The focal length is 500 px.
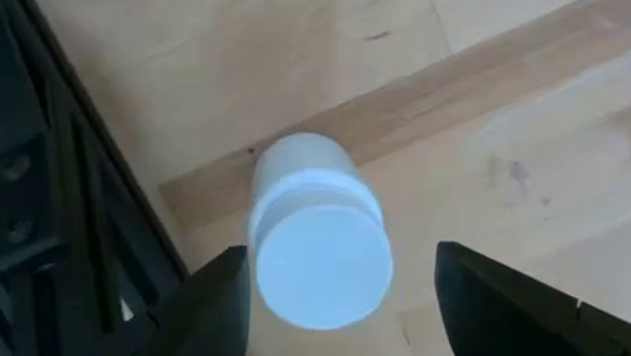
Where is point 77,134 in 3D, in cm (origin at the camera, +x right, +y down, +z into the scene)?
(-8.0, -1.5, 16.3)

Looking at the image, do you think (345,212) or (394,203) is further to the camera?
(394,203)

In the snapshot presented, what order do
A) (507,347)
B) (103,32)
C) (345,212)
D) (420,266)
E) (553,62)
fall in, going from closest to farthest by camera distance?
(507,347), (345,212), (103,32), (553,62), (420,266)

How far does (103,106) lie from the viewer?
0.593 ft

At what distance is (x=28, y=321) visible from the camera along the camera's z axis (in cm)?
12.5

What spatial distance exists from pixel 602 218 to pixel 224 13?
18.1 centimetres

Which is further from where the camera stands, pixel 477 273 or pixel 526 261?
pixel 526 261

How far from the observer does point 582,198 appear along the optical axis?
217 millimetres

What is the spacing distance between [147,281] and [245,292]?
4.06 inches

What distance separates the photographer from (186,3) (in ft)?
0.567

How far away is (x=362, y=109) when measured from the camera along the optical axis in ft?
0.633

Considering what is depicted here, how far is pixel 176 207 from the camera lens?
0.196m

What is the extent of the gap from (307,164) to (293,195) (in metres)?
0.017

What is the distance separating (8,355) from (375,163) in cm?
16.1

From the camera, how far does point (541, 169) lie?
210mm

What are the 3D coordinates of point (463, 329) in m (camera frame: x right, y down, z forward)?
(0.027, 0.028, 0.093)

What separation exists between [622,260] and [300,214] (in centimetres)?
17.6

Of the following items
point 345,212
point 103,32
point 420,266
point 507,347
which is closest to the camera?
point 507,347

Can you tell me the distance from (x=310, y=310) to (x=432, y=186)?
92mm

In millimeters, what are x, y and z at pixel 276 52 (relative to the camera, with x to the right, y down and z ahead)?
(-15, -46, 182)

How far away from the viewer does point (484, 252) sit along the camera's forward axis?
219 millimetres

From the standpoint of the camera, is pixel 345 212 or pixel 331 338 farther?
pixel 331 338

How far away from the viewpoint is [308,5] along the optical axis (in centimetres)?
17.9
